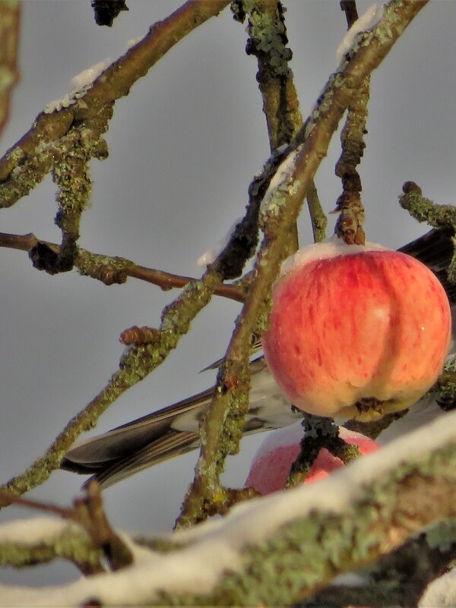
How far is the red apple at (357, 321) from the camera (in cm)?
437.8
